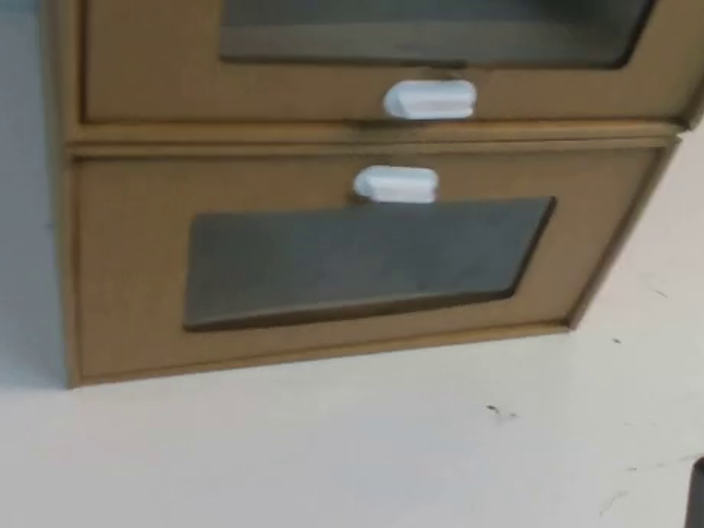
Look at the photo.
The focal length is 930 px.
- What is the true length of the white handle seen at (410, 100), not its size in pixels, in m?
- approx. 0.033 m
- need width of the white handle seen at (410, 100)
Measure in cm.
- approx. 1.3 cm
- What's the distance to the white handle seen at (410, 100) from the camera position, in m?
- approx. 0.325 m
